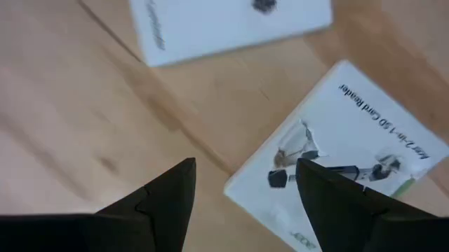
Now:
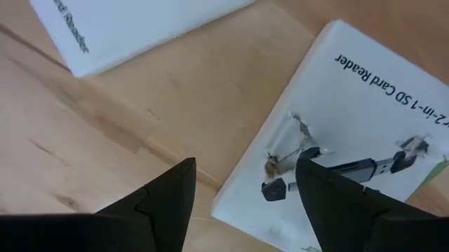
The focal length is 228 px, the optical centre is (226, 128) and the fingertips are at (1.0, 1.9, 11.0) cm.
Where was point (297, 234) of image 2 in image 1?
[290, 220]
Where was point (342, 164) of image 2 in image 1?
[332, 166]
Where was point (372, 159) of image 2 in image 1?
[356, 167]
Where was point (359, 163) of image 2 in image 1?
[345, 168]
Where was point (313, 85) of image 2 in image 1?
[321, 103]
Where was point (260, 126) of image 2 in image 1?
[275, 127]
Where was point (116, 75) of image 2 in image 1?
[174, 71]
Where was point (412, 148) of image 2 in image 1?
[388, 163]
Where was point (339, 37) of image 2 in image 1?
[344, 72]
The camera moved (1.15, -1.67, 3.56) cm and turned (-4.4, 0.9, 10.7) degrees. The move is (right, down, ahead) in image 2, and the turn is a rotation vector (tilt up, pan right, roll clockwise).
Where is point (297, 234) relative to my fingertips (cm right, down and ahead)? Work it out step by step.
Match in image 1: (290, 220)
Lens distortion: small
Without the rotation = (290, 220) rotated by (4.4, -0.9, -10.7) degrees = (298, 187)
Parallax in y = 187 - 234 = -47 px
Pixels from centre = 187 - 128 = 59 px
Depth = (focal length * move down - pixels from centre * move ahead) / parallax = (228 * (-1.67) - 59 * 3.56) / (-47) = (-380.76 - 210.04) / (-47) = -590.8 / (-47) = 12.6 cm
Right of the camera = (x - centre x) * depth / focal length = (297 - 226) * 12.6 / 228 = 3.9 cm
Down from the camera = (y - centre y) * depth / focal length = (234 - 128) * 12.6 / 228 = 5.9 cm
Offset = (right, down, depth) - fingertips = (3.9, 5.9, 12.6) - (1.0, 1.9, 11.0) = (2.9, 4.0, 1.6) cm
Between the fingers? no
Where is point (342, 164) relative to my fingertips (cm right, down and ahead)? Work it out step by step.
Match in image 1: (332, 166)
Lens distortion: small
Without the rotation = (332, 166) rotated by (4.4, -0.9, -10.7) degrees = (331, 128)
Parallax in y = 128 - 164 = -36 px
Pixels from centre = 128 - 128 = 0 px
Depth = (focal length * move down - pixels from centre * move ahead) / parallax = (228 * (-1.67) - 0 * 3.56) / (-36) = (-380.76 - 0) / (-36) = -380.76 / (-36) = 10.6 cm
Right of the camera = (x - centre x) * depth / focal length = (342 - 226) * 10.6 / 228 = 5.4 cm
Down from the camera = (y - centre y) * depth / focal length = (164 - 128) * 10.6 / 228 = 1.7 cm
Offset = (right, down, depth) - fingertips = (5.4, 1.7, 10.6) - (1.0, 1.9, 11.0) = (4.4, -0.2, -0.4) cm
Between the fingers? maybe
